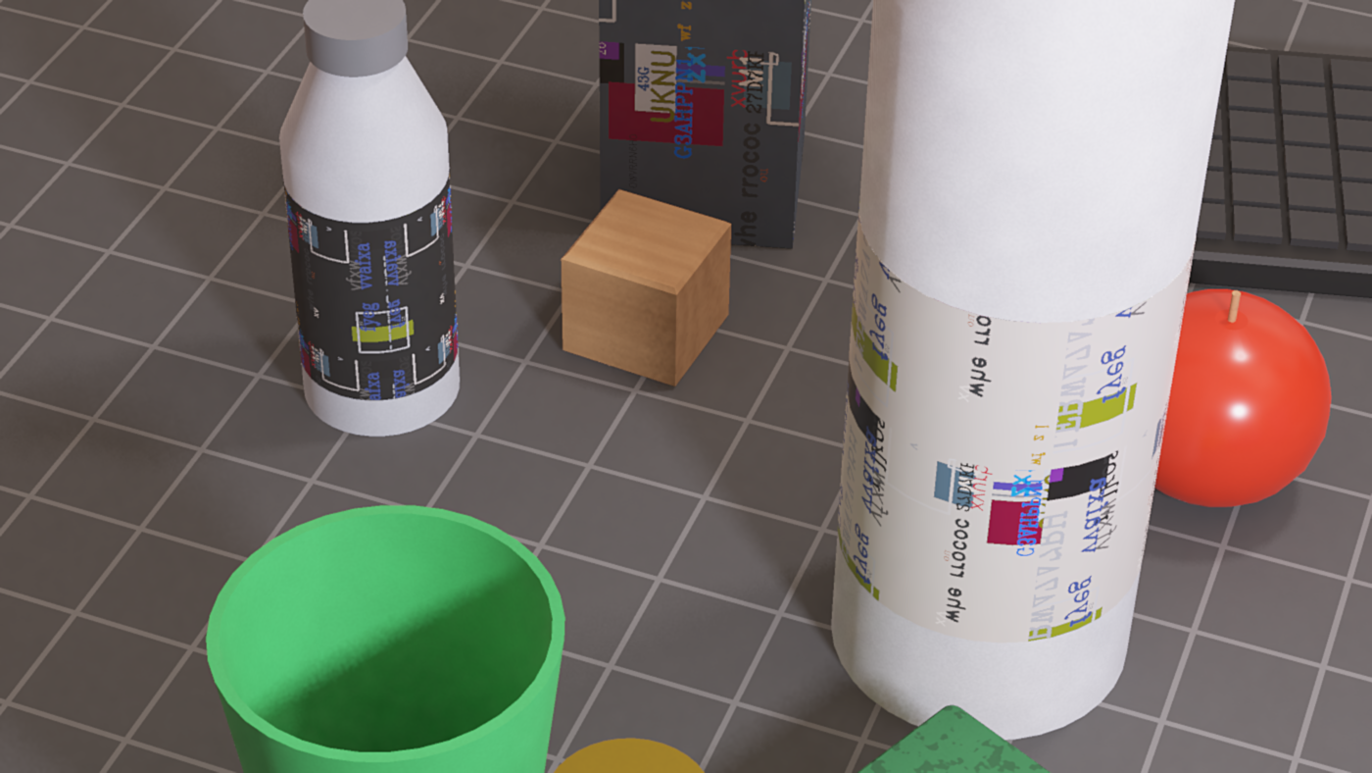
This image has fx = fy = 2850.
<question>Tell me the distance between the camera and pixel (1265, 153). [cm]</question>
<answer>100.5</answer>
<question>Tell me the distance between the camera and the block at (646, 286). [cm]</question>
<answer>90.8</answer>
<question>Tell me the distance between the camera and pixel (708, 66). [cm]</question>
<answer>94.0</answer>
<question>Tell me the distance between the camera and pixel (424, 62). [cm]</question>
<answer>107.0</answer>
